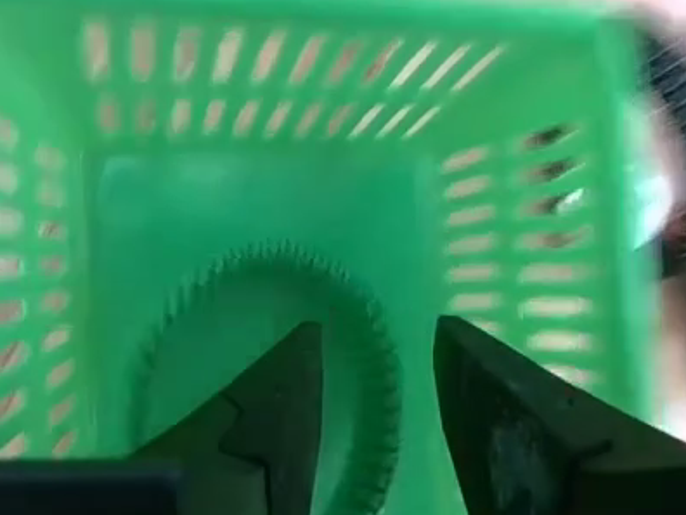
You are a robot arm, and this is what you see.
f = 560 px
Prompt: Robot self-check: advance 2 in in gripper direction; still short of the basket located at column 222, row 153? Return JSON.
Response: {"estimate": false}

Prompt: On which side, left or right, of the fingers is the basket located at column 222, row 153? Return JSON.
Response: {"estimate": "left"}

